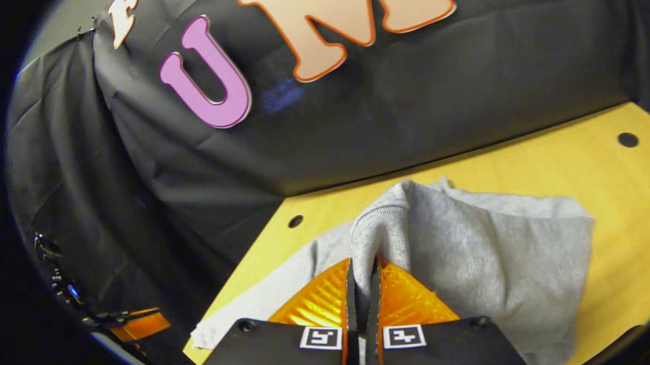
(1) Measure the straight-line distance from pixel (331, 282) to pixel (268, 300). [cm]
Solution: 42.8
(2) Measure the straight-line distance from pixel (525, 162) to pixel (424, 306). [cm]
Solution: 44.0
(3) Measure the straight-line distance from pixel (462, 158) to pixel (400, 59). [cm]
Solution: 28.0
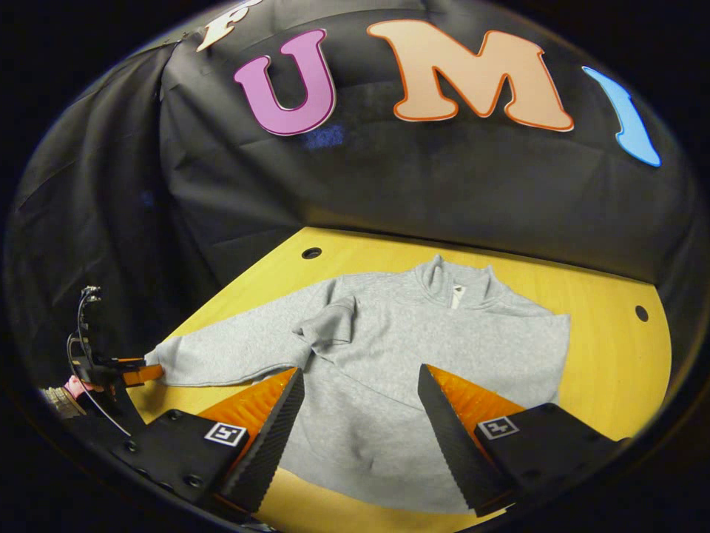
(4) Measure the straight-line distance from pixel (170, 256) to pixel (296, 437). [cm]
Solution: 85.5
(5) Measure the straight-line distance from pixel (315, 213) to pixel (429, 377). [cm]
Solution: 57.4
(6) Measure the straight-line distance from pixel (451, 329) to pixel (231, 295). [cm]
Solution: 48.1
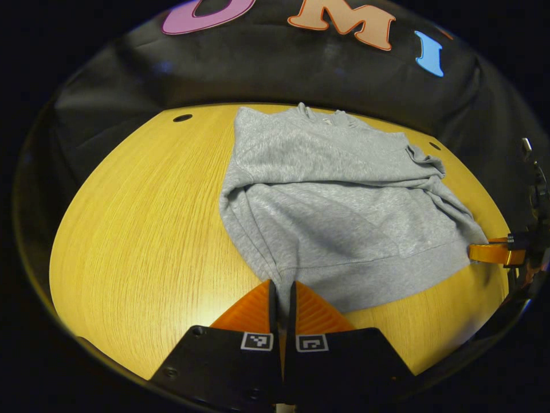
(7) Measure the straight-line distance from pixel (370, 113) to pixel (207, 244). [cm]
Solution: 60.7
(8) Measure the straight-line distance from pixel (216, 192) to pixel (351, 98). [cm]
Solution: 50.8
(9) Measure the straight-line distance from pixel (144, 179) to pixel (212, 154). [cm]
Solution: 11.8
